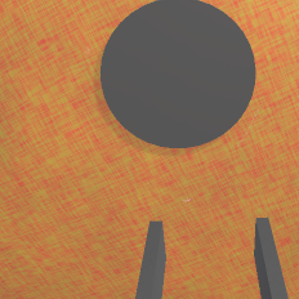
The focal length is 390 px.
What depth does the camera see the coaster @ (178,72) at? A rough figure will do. About 209 mm
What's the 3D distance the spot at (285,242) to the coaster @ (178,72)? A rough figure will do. About 146 mm
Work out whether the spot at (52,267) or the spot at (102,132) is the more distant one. The spot at (52,267)
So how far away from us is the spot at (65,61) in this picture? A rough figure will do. About 214 mm
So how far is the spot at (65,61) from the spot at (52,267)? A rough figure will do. About 158 mm
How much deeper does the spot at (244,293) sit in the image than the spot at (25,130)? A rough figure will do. About 50 mm
